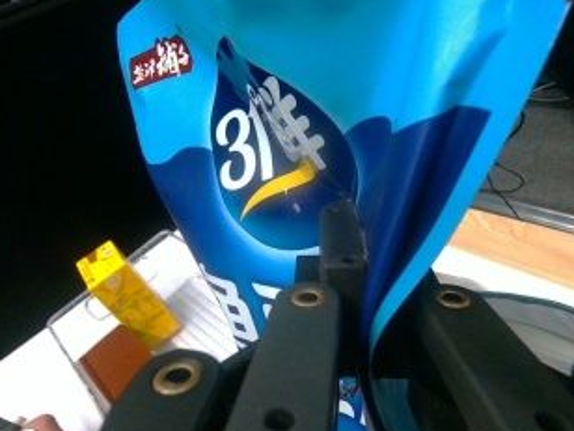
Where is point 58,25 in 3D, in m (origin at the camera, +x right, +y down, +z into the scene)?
(-0.523, -0.438, 0.967)

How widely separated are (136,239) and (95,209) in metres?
0.141

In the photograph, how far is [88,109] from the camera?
1047mm

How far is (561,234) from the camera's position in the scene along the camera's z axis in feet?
1.309

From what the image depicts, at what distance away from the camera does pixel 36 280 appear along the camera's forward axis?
116.5 cm

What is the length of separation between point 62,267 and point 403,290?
1287 mm

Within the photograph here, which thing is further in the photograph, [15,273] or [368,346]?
[15,273]

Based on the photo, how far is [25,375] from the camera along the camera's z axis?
0.508 metres

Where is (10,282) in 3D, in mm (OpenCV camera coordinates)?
(-743, 181, 1141)

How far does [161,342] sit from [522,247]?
1.314 ft

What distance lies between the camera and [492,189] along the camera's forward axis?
4.495 feet

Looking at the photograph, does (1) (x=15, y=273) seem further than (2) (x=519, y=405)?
Yes

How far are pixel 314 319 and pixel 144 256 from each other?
59.9 cm

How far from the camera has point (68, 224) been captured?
1136 millimetres

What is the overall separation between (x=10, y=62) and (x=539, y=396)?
1184mm

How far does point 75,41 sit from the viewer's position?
3.247 feet

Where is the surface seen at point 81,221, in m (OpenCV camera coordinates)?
(-0.558, 0.016, 1.143)

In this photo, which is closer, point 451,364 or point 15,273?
point 451,364

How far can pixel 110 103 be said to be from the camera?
3.481 ft

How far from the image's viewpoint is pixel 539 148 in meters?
1.443

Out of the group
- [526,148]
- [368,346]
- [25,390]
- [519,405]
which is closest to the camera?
[519,405]

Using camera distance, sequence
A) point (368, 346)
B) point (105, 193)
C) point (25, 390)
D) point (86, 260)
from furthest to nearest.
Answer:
point (105, 193)
point (25, 390)
point (86, 260)
point (368, 346)

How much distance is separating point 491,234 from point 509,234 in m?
0.019
